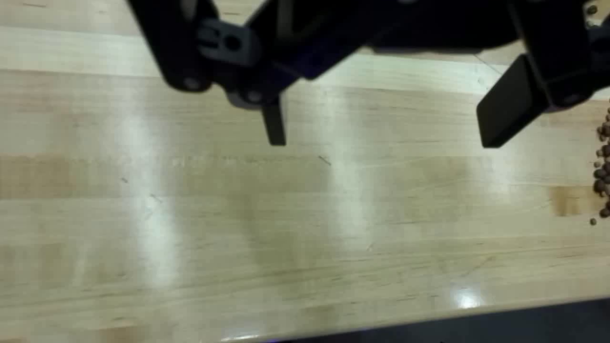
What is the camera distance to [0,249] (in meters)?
0.163
